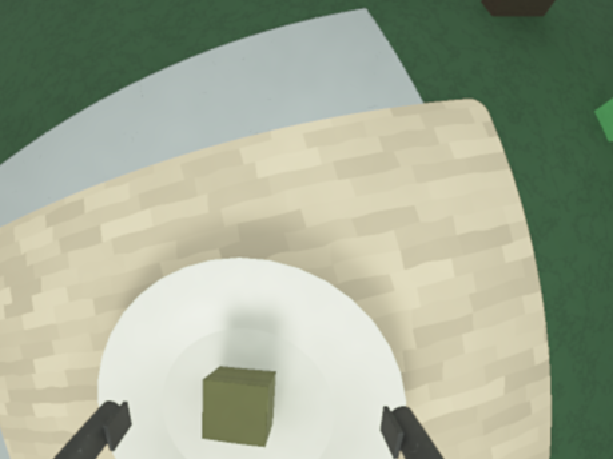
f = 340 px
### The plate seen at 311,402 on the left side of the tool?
No

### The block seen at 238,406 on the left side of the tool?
Yes

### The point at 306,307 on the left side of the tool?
No

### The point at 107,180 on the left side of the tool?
Yes

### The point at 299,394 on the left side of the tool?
No

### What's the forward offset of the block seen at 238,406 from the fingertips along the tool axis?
80 mm ahead.

